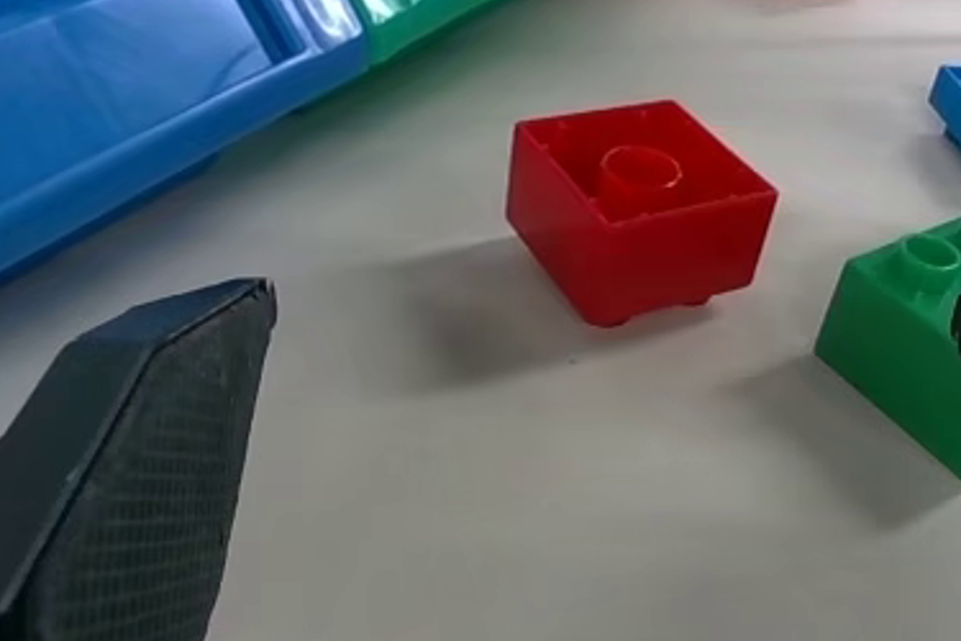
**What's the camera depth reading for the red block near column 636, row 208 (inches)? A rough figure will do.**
6

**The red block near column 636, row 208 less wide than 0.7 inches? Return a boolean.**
False

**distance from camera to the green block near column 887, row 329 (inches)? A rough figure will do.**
6

